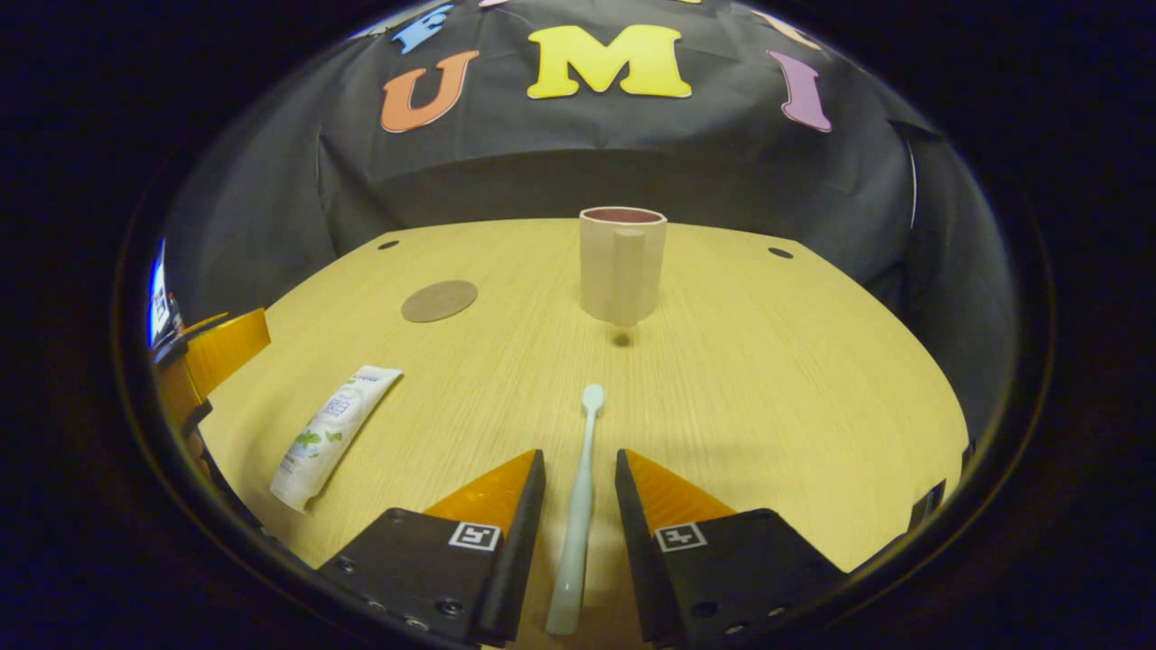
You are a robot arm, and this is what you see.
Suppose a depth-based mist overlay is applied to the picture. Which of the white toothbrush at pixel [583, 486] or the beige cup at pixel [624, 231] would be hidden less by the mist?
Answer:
the white toothbrush
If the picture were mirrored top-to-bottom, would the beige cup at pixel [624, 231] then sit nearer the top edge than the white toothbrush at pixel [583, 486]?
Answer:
no
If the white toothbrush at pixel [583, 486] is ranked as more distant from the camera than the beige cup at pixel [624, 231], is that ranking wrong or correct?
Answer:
wrong
